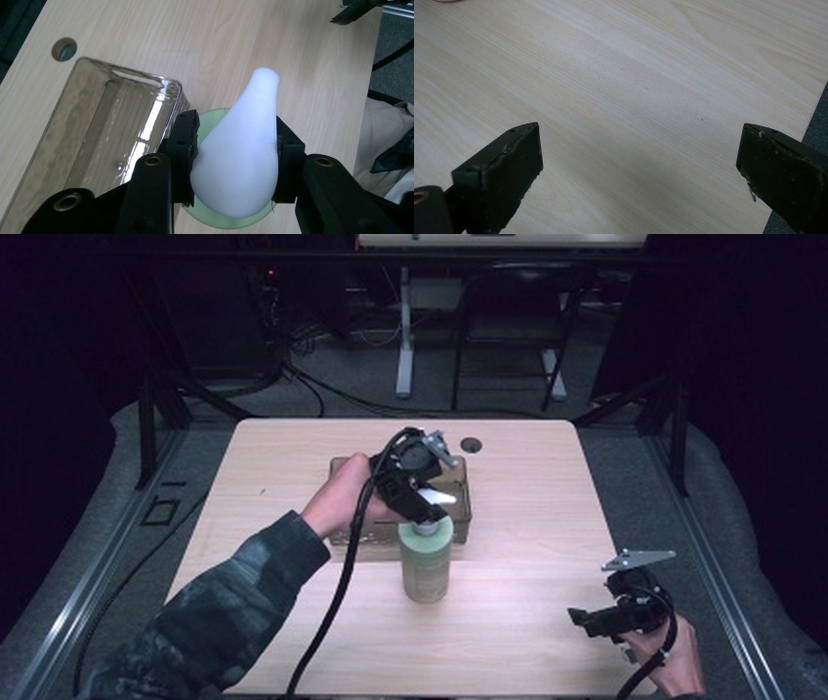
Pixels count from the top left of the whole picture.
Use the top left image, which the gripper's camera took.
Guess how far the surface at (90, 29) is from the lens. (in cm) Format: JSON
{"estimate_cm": 38.9}

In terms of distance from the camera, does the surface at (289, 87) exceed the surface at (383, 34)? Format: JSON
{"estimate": false}

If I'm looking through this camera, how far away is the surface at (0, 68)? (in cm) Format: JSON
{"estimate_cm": 111.9}

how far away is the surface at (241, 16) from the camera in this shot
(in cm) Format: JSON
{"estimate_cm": 37.3}

